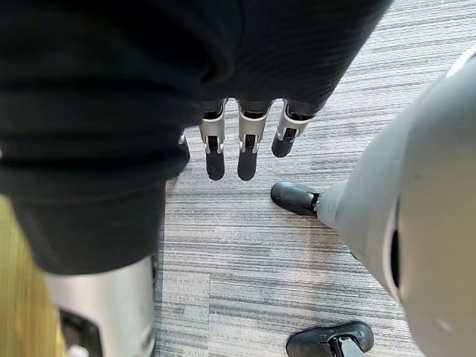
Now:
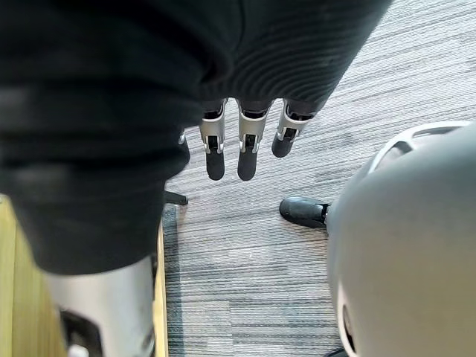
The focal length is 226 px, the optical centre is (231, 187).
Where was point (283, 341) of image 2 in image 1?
[256, 316]
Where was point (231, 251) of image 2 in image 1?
[217, 228]
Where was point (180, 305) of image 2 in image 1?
[161, 272]
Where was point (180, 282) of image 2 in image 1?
[163, 251]
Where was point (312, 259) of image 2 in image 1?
[295, 245]
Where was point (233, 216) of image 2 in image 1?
[223, 194]
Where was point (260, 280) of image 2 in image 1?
[242, 258]
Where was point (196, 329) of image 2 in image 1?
[175, 296]
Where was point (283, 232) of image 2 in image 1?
[271, 215]
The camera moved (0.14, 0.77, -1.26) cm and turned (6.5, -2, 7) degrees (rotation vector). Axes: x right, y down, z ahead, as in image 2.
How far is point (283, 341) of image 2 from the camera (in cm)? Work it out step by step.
Match in image 1: (256, 316)
Lens distortion: small
Without the rotation = (256, 316) rotated by (-6.5, 2, -7) degrees = (285, 348)
Disparity in y = 348 - 341 = 7 px, too small to triangulate
Depth: about 51.9 cm
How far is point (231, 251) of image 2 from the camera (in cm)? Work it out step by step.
Match in image 1: (217, 228)
Lens distortion: small
Without the rotation = (217, 228) rotated by (-6.5, 2, -7) degrees = (231, 256)
Disparity in y = 256 - 251 = 5 px, too small to triangulate
Depth: about 59.4 cm
